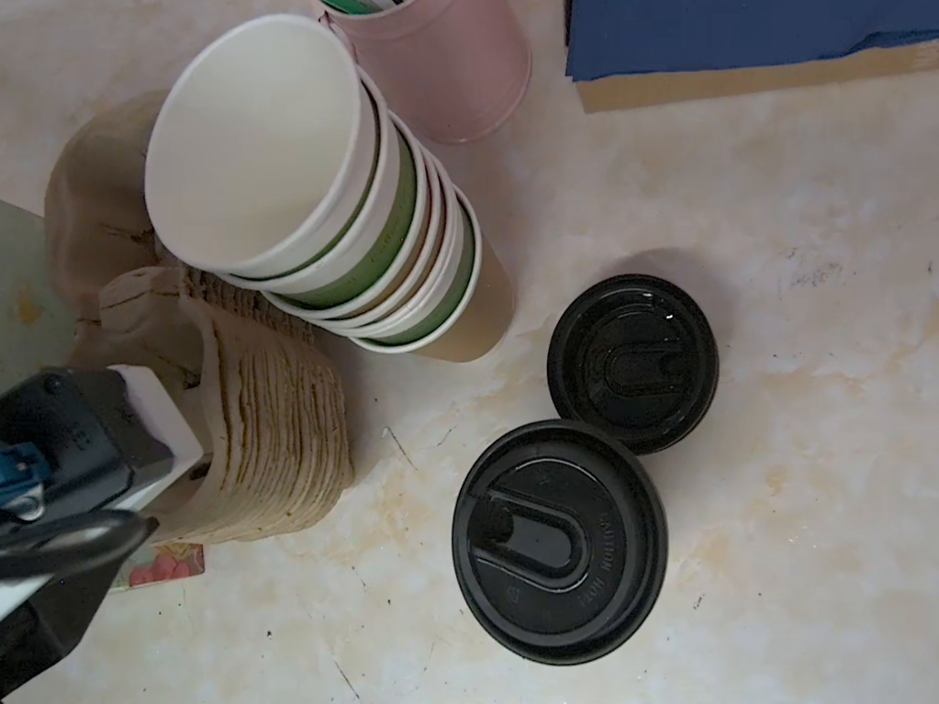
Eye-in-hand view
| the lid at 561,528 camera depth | 236 mm |
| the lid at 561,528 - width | 83 mm |
